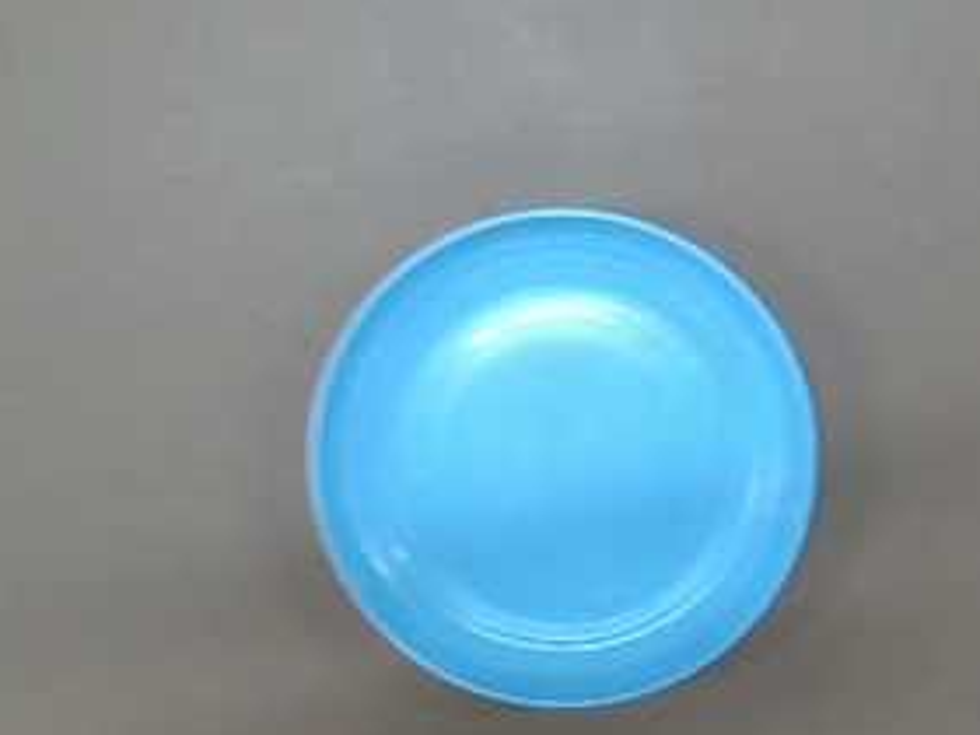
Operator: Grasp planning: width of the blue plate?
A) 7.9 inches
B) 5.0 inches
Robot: A
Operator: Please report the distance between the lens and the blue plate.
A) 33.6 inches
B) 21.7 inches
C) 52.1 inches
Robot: B
